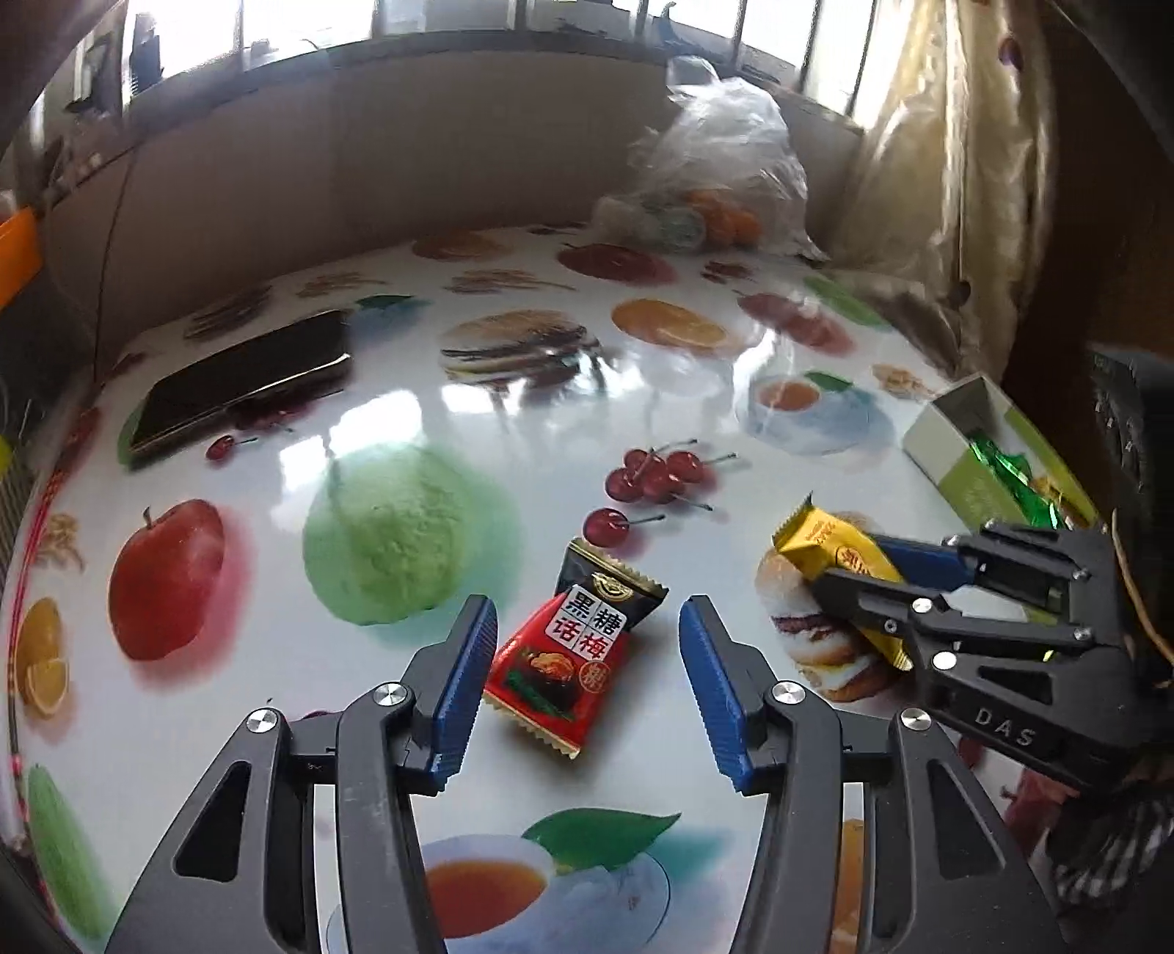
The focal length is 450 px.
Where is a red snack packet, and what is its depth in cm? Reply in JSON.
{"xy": [556, 667], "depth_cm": 12.6}
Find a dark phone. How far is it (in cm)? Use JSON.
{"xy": [299, 356], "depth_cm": 21.8}
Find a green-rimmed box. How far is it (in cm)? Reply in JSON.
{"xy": [939, 459], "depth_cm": 20.3}
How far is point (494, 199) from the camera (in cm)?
38.3
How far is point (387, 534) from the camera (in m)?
0.164
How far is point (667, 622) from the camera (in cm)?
15.3
